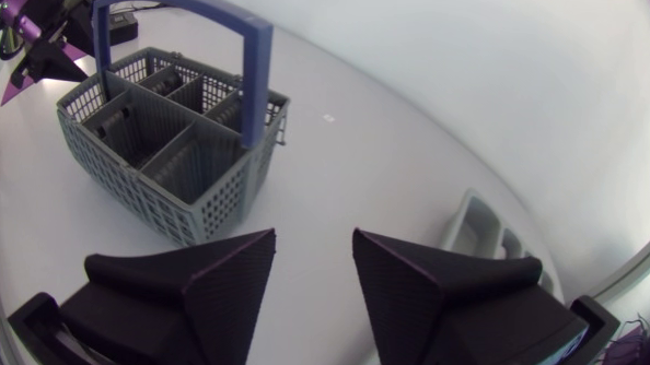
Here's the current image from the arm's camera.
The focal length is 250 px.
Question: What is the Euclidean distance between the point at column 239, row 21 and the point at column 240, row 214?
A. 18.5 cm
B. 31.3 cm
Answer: A

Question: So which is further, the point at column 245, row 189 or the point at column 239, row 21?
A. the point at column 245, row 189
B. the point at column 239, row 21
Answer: A

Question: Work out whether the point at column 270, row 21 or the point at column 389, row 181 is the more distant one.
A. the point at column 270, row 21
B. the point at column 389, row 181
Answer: A

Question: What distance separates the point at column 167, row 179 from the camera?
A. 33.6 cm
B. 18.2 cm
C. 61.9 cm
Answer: B

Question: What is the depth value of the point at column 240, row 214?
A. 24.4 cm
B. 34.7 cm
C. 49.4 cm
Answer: A

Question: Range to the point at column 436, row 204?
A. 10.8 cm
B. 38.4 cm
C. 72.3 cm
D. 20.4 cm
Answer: B

